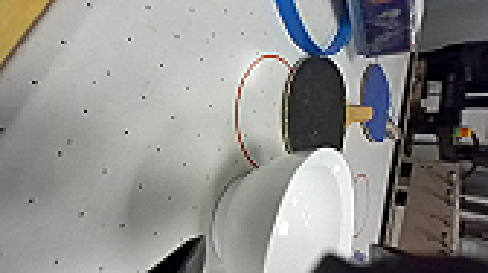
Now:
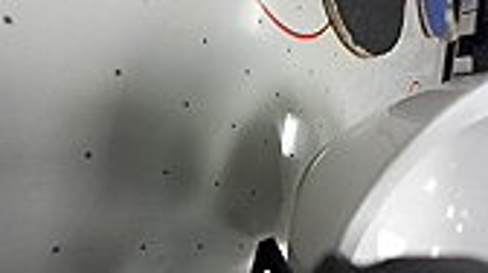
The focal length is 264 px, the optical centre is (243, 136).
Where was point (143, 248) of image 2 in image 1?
out of view
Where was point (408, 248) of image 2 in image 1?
out of view
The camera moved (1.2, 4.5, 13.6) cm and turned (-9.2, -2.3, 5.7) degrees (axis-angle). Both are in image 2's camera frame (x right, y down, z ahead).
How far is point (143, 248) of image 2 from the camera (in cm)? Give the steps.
Match in image 1: out of view, so can't triangulate
Estimated depth ≈ 9.1 cm
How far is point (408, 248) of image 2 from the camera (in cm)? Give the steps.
Match in image 1: out of view, so can't triangulate
Estimated depth ≈ 16.4 cm
